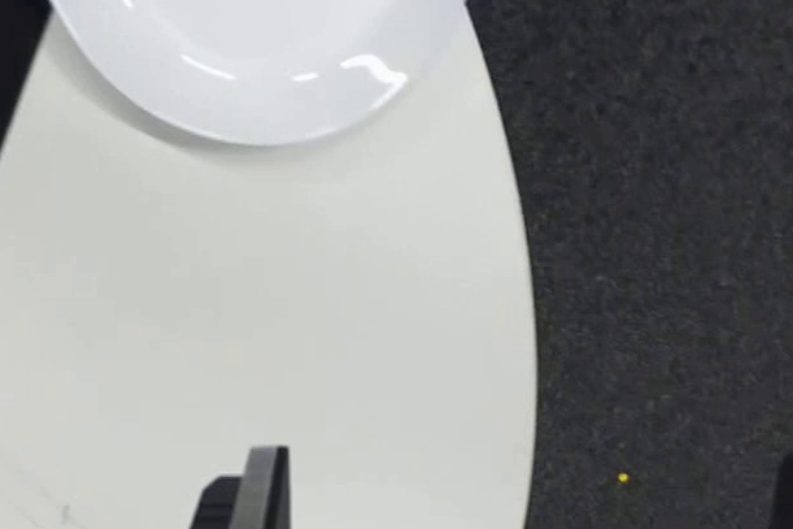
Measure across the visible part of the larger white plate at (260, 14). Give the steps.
Actual size ≈ 17.0 cm
Edge pixels: (66, 24), (458, 24)
Size in the image = 458 − 66 = 392 px
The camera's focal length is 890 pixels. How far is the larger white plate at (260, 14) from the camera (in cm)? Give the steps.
Distance = focal length × actual size ÷ size in the image = 890 × 17.0 ÷ 392 = 38.6 cm
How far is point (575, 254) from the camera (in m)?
1.274
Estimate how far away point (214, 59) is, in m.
0.406
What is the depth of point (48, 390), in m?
0.468
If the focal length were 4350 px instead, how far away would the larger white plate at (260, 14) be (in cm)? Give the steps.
Distance = focal length × actual size ÷ size in the image = 4350 × 17.0 ÷ 392 = 188.6 cm
